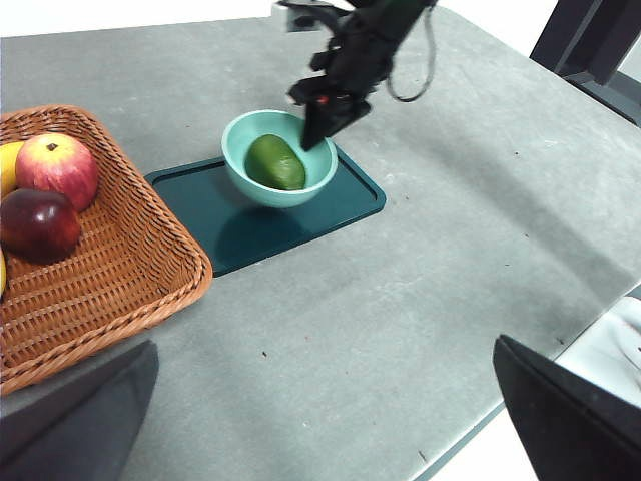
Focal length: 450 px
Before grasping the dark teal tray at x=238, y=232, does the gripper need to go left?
Yes.
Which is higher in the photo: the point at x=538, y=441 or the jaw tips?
In the photo, the jaw tips appear higher than the point at x=538, y=441.
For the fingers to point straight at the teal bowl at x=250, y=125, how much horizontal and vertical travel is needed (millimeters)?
You'd go 88 millimeters to the left and 13 millimeters up.
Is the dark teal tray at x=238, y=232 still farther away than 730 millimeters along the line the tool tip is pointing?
No.
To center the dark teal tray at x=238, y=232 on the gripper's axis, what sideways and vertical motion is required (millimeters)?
To center the dark teal tray at x=238, y=232 on the tool axis, the gripper moves 100 millimeters to the left and 96 millimeters down.
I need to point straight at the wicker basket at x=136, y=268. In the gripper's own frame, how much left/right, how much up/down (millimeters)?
The alignment correction needed for the wicker basket at x=136, y=268 in the tool frame is 183 millimeters to the left and 105 millimeters down.
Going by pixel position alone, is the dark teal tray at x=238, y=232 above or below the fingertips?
The dark teal tray at x=238, y=232 appears above the fingertips in the image.
